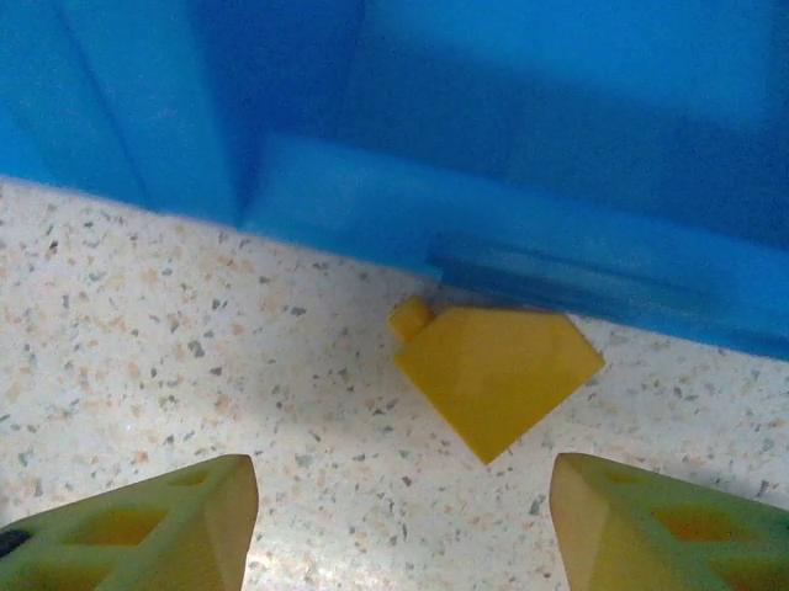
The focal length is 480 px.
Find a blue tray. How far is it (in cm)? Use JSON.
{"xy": [555, 136], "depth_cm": 11.9}
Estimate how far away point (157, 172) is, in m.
0.065
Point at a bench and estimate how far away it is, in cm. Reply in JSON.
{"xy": [185, 320], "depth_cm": 12.3}
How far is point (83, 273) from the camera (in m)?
0.122
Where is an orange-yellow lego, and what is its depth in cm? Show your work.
Pixel: (493, 376)
Opposite edges: (428, 399), (529, 311)
Apparent span = sqrt((529 - 428)**2 + (399 - 311)**2) = 134 px
True span ~ 2.6 cm
Distance = focal length * true span / apparent span = 480 * 2.6 / 134 = 9.3 cm
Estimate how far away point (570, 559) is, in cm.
8.5
